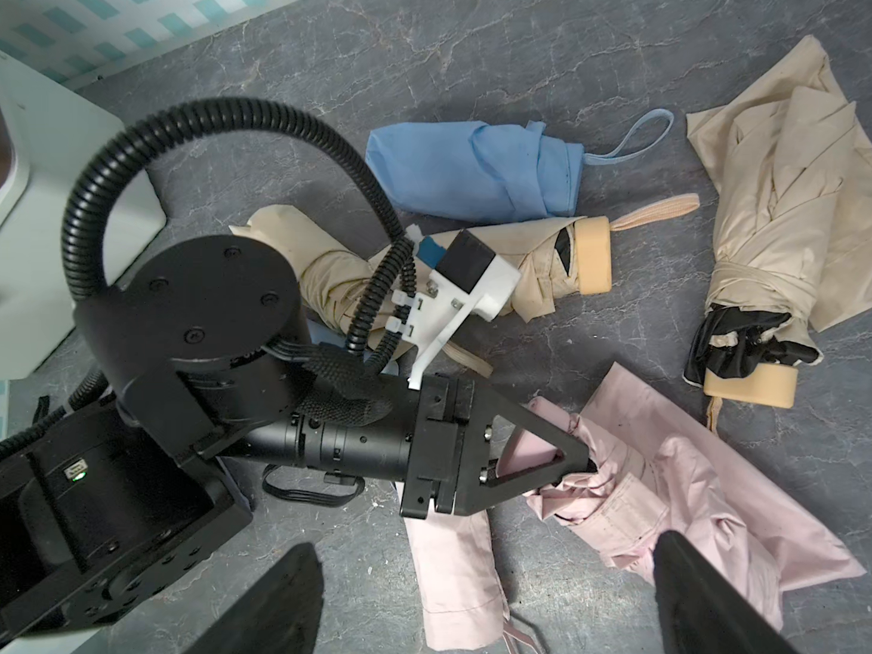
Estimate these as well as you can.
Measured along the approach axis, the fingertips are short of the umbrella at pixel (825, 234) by 18.1 cm.
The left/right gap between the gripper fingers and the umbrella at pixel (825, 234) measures 20.5 cm to the right.
